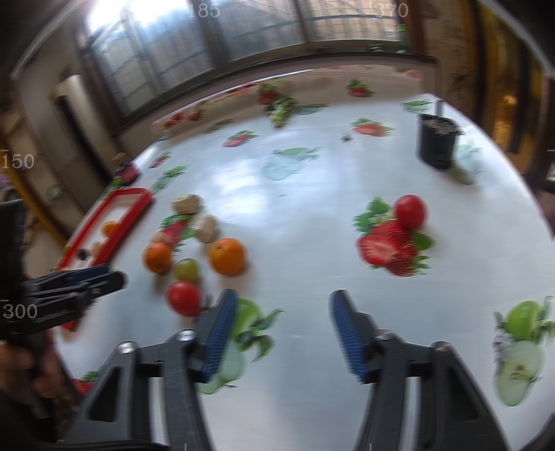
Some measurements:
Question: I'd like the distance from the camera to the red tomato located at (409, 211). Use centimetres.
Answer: 16.6 centimeters

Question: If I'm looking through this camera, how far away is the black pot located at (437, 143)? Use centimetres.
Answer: 19.9 centimeters

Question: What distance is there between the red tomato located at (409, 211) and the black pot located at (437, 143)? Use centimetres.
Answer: 13.2 centimeters

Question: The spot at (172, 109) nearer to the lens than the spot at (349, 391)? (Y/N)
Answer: N

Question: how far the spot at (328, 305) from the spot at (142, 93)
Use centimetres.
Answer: 235.5 centimeters

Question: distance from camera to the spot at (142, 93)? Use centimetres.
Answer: 136.4 centimeters

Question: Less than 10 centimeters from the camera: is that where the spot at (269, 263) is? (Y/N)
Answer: N

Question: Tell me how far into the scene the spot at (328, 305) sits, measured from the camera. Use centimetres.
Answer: 15.8 centimeters

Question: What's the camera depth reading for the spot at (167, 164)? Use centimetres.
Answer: 45.2 centimeters

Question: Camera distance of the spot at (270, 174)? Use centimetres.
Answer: 29.1 centimeters

